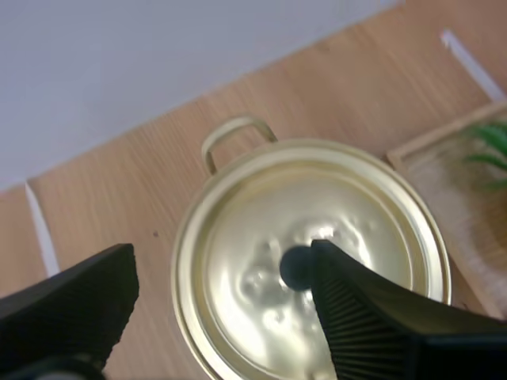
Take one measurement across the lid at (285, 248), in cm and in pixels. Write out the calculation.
Physical size ≈ 17.3 cm
Endpoints: (173, 248), (445, 248)
Size in the image = 445 − 173 = 272 px
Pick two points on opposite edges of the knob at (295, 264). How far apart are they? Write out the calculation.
Physical size ≈ 2.6 cm
Endpoints: (295, 246), (295, 290)
Size in the image = 290 − 246 = 44 px
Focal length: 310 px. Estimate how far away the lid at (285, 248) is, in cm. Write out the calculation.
Distance from the camera = focal length × physical size / size in the image = 310 × 17.3 / 272 = 19.7 cm
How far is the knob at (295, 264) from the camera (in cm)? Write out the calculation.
Distance from the camera = focal length × physical size / size in the image = 310 × 2.6 / 44 = 18.3 cm
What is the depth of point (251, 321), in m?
0.192
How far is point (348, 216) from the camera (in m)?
0.201
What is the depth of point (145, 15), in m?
0.220
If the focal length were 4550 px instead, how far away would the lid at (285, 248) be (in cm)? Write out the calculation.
Distance from the camera = focal length × physical size / size in the image = 4550 × 17.3 / 272 = 289.4 cm
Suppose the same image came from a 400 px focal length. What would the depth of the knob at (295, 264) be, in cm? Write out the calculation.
Distance from the camera = focal length × physical size / size in the image = 400 × 2.6 / 44 = 23.6 cm
